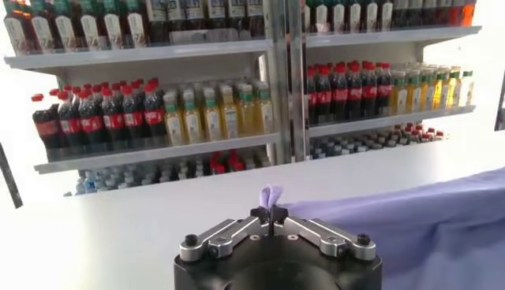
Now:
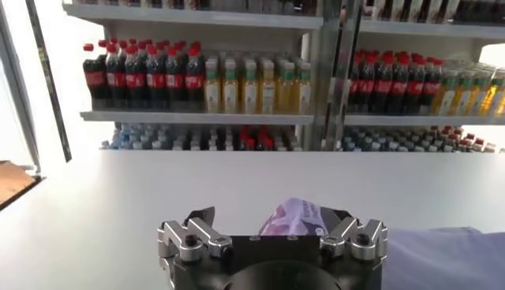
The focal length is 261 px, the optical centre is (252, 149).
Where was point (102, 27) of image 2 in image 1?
[54, 76]
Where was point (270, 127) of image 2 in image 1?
[240, 150]
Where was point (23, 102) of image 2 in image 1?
out of view
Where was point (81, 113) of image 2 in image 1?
[36, 167]
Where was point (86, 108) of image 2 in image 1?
[41, 161]
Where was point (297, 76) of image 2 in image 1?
[256, 96]
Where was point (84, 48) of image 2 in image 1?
[33, 99]
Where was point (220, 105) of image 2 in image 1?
[184, 136]
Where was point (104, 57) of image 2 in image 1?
[57, 105]
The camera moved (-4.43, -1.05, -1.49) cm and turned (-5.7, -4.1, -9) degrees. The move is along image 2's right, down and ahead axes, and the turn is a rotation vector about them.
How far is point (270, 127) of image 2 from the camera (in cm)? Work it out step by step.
Match in image 1: (240, 150)
Lens distortion: small
With the camera's turn undone = (240, 150) rotated by (5.7, 4.1, 9) degrees = (261, 124)
Parallax in x = 261 - 270 = -9 px, too small to triangulate
Depth: about 131.6 cm
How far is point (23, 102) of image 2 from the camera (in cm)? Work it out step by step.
Match in image 1: out of view, so can't triangulate
Depth: about 154.9 cm
